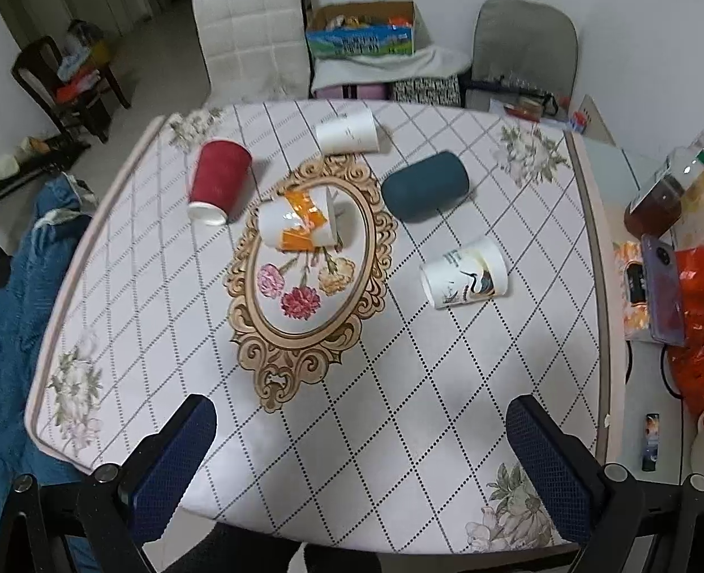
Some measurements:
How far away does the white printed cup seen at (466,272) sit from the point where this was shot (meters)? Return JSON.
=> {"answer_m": 0.354}
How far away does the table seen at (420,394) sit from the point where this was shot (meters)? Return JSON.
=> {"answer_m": 0.358}
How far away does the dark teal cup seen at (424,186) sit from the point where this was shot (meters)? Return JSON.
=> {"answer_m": 0.402}
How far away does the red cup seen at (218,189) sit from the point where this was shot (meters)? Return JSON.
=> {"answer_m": 0.434}
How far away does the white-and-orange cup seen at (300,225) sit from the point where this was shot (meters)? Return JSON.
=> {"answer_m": 0.382}
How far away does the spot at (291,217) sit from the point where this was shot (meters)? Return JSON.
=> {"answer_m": 0.383}
